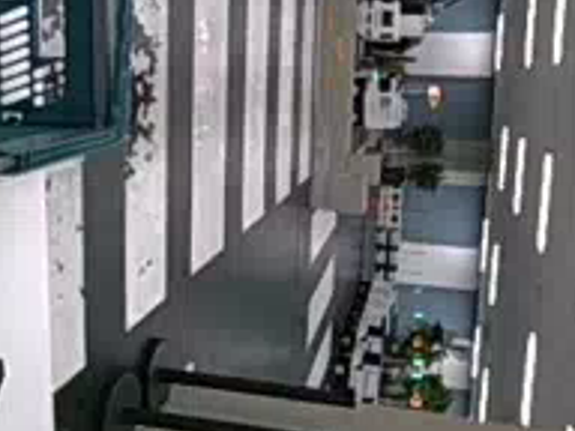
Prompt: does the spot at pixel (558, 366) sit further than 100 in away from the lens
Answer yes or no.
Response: yes

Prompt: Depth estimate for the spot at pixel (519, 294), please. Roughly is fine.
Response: 969 cm

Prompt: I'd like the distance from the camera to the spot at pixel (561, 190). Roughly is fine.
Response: 757 cm

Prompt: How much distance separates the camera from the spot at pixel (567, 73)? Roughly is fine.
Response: 760 cm

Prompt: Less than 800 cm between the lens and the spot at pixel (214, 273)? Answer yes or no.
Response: yes

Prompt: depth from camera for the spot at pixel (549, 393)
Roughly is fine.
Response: 744 cm

